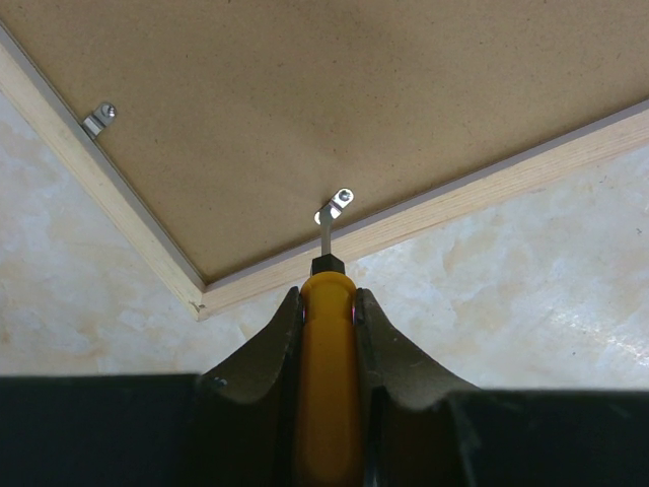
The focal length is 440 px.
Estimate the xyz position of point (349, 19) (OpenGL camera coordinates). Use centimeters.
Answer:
(0.9, 8.5, -16.6)

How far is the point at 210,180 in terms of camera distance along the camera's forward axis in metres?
0.205

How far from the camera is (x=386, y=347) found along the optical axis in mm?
94

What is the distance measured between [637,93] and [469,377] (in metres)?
0.178

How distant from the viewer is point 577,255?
220mm

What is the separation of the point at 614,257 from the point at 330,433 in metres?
0.200

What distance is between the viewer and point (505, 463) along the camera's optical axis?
0.099 feet

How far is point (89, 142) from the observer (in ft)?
0.639

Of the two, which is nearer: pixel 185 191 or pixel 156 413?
pixel 156 413

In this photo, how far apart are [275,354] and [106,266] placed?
19.5 centimetres

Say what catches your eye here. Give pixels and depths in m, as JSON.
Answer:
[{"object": "small metal clip", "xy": [338, 202], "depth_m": 0.205}, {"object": "yellow-handled screwdriver", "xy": [329, 386], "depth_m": 0.097}]

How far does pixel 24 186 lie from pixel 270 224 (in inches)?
5.11

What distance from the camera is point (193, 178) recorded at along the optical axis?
0.674 ft

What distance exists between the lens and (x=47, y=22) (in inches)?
6.92

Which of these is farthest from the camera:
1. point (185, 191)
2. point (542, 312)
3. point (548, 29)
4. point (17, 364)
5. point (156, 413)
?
point (17, 364)

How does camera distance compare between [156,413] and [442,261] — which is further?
[442,261]

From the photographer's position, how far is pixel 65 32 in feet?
0.580

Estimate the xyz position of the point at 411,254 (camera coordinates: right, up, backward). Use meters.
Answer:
(0.045, -0.006, -0.228)
